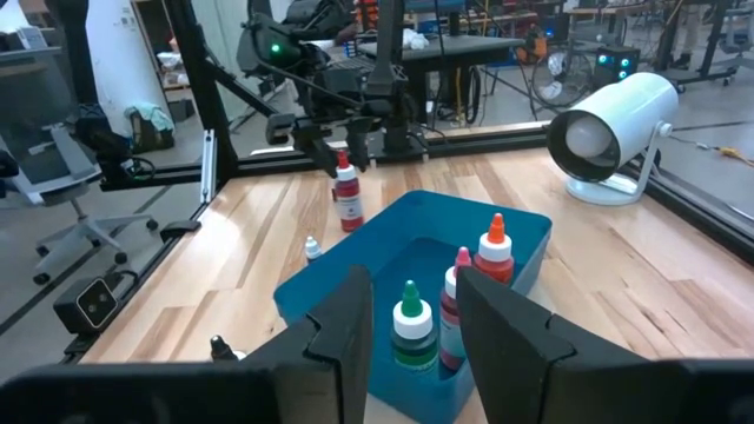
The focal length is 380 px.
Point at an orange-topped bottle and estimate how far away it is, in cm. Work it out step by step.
Location: (493, 258)
Edge pixels: (478, 249), (511, 249)
Apparent size = 511 - 478 = 33 px
True size ≈ 2.7 cm
Depth = focal length · true size / apparent size = 380 · 2.7 / 33 = 31.1 cm
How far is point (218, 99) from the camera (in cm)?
73.6
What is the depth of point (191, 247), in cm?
57.5
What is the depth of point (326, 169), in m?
0.54
